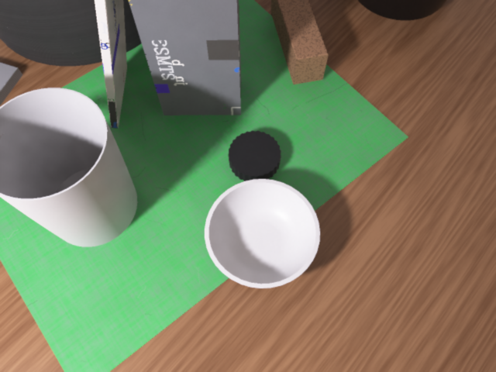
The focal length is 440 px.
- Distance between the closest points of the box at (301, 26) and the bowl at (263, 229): 11.6 centimeters
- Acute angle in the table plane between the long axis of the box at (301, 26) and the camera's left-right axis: 78 degrees
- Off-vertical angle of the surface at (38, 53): 7 degrees
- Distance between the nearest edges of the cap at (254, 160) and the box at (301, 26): 6.6 centimeters
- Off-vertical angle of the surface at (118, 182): 3 degrees
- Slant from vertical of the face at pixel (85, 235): 3 degrees
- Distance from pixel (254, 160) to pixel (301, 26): 13.5 centimeters
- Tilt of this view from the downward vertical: 26 degrees
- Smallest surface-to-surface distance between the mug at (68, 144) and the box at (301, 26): 17.1 centimeters
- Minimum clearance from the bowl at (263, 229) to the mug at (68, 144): 6.2 centimeters
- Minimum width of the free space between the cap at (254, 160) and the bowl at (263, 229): 1.5 centimeters
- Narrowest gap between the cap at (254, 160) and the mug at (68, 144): 8.0 centimeters
